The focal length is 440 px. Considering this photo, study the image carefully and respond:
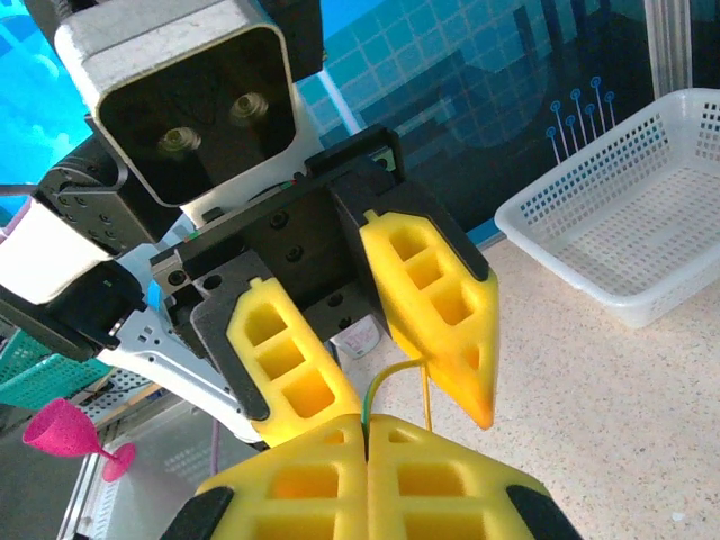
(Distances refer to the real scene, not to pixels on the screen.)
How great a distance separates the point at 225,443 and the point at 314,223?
2.291ft

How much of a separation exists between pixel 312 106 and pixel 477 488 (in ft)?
2.158

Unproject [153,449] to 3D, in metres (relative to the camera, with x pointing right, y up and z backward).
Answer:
(-0.390, -0.328, -0.819)

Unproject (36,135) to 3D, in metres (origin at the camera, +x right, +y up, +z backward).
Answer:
(-0.447, 0.191, -0.599)

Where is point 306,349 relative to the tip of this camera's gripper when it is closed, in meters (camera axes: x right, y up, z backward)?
(-0.016, 0.015, -0.023)

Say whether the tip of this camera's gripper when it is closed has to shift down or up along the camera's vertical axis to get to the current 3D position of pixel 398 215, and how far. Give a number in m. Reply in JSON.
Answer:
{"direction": "up", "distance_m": 0.053}

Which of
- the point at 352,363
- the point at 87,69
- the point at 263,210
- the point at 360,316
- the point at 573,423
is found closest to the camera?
the point at 87,69

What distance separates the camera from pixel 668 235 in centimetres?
58.9

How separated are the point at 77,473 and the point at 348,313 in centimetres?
98.0

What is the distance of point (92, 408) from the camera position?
86.6cm

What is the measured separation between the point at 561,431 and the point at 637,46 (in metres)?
0.623

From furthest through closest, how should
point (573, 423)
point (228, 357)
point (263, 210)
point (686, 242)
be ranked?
1. point (686, 242)
2. point (573, 423)
3. point (263, 210)
4. point (228, 357)

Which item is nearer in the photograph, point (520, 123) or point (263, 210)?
point (263, 210)

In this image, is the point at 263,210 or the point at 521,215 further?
the point at 521,215

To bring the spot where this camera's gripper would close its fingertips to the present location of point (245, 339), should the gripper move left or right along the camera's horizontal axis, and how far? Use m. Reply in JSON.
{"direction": "left", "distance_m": 0.033}

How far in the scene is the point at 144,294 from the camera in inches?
17.50

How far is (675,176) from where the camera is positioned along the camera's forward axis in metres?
0.653

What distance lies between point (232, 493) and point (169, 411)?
925mm

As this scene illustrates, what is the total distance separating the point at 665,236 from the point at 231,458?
725 millimetres

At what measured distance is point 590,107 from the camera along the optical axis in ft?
2.435

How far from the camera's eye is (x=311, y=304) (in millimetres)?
168

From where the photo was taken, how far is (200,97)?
9.7 cm

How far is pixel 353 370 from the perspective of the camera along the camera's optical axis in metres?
0.711

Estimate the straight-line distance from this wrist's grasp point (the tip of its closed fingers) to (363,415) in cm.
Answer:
0.7

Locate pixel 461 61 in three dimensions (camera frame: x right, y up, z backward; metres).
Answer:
(0.151, 0.321, -0.659)

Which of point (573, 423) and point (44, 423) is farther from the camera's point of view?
point (44, 423)

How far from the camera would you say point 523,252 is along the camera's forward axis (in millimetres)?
709
